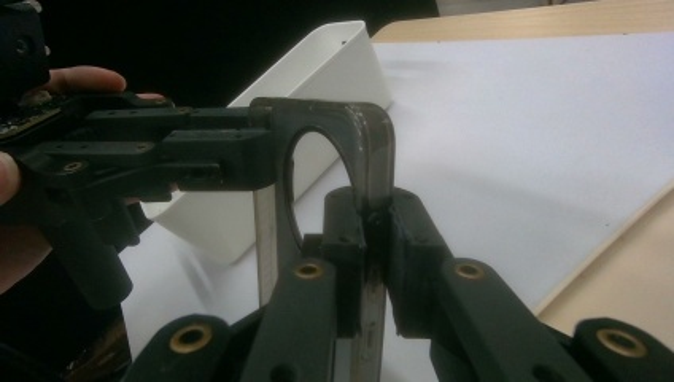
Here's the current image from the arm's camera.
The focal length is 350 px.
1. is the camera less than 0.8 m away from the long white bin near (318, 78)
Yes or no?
yes
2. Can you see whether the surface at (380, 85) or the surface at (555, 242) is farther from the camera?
the surface at (380, 85)
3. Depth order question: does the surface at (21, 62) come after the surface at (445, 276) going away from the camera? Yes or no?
yes
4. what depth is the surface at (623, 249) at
0.188 m
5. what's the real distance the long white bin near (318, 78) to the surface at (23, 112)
0.225 m
